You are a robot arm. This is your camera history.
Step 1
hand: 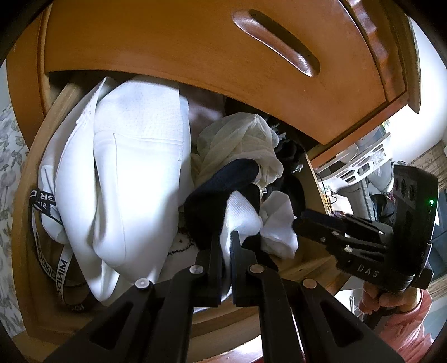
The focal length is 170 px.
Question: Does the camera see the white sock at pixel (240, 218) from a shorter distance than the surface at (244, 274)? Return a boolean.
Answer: False

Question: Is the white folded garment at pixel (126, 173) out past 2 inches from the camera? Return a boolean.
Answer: True

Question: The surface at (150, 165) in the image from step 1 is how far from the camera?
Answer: From where the picture was taken, the surface at (150, 165) in the image from step 1 is about 4 inches away.

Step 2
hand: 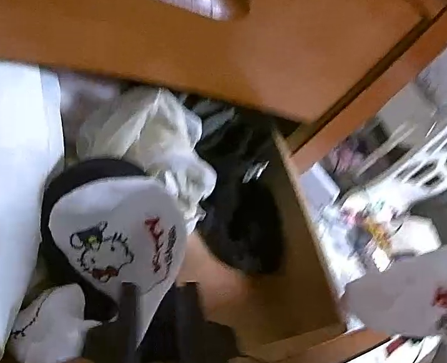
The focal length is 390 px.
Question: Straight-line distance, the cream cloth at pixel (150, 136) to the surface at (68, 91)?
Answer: The Euclidean distance from the cream cloth at pixel (150, 136) to the surface at (68, 91) measures 3 inches.

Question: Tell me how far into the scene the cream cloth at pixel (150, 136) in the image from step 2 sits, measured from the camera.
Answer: Seen from the camera, the cream cloth at pixel (150, 136) in the image from step 2 lies at a depth of 10 inches.

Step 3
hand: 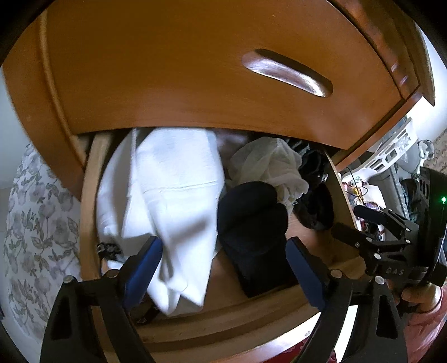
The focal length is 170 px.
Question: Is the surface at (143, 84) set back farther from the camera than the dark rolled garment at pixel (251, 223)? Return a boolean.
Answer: False

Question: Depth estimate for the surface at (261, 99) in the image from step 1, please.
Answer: From where the picture was taken, the surface at (261, 99) in the image from step 1 is about 6 inches away.

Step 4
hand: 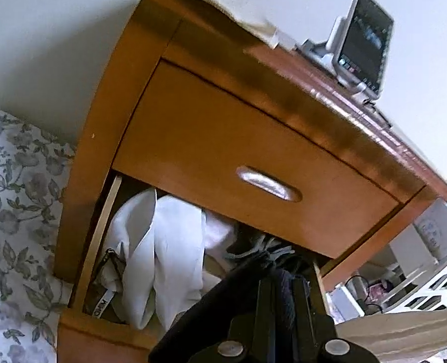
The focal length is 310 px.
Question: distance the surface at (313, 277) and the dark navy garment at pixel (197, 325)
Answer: Straight-line distance, the surface at (313, 277) to the dark navy garment at pixel (197, 325): 16 inches.

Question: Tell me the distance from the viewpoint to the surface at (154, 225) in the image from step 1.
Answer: The surface at (154, 225) in the image from step 1 lies at roughly 4 inches from the camera.

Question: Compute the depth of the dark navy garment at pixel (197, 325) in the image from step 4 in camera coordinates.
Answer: The dark navy garment at pixel (197, 325) in the image from step 4 has a depth from the camera of 5 inches.

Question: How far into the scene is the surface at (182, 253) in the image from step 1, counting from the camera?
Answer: The range from the camera to the surface at (182, 253) in the image from step 1 is 5 inches.

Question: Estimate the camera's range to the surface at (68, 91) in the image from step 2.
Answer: The camera is separated from the surface at (68, 91) in the image from step 2 by 11 inches.

